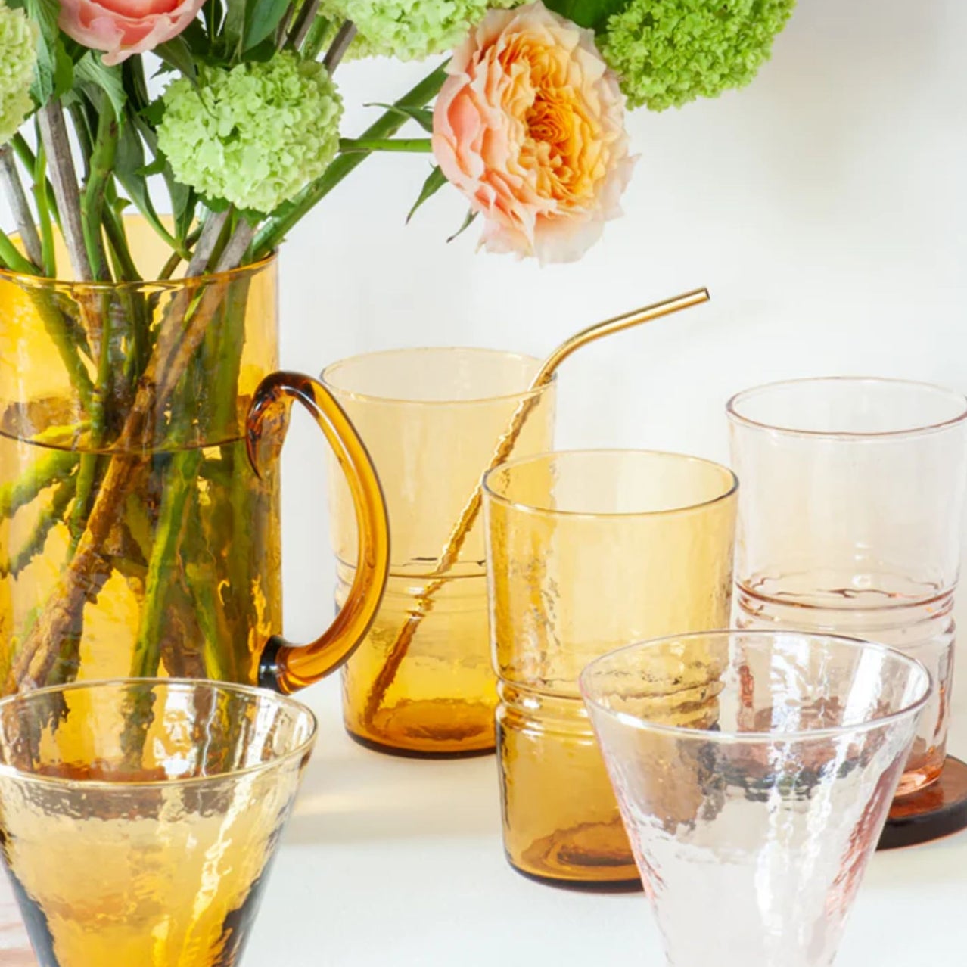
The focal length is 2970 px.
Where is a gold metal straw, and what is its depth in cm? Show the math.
Location: (495, 460)
Endpoints: (368, 722), (696, 288)
Size in the image = √((696 - 368)² + (722 - 288)²) = 544 px
Actual size ≈ 19.3 cm
Depth = focal length × actual size / size in the image = 2970 × 19.3 / 544 = 105.4 cm
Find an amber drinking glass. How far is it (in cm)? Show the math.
Location: (582, 609)
Endpoints: (533, 876), (627, 453)
Size in the image = √((627 - 533)² + (876 - 453)²) = 433 px
Actual size ≈ 13.8 cm
Depth = focal length × actual size / size in the image = 2970 × 13.8 / 433 = 94.7 cm
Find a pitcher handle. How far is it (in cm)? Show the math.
Location: (369, 524)
Endpoints: (303, 374), (334, 670)
Size in the image = √((334 - 303)² + (670 - 374)²) = 298 px
Actual size ≈ 9.7 cm
Depth = focal length × actual size / size in the image = 2970 × 9.7 / 298 = 96.7 cm
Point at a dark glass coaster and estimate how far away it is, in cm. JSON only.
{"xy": [935, 807], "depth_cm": 99.5}
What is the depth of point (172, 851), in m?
0.82
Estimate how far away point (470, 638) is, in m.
1.07
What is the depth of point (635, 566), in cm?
93.2
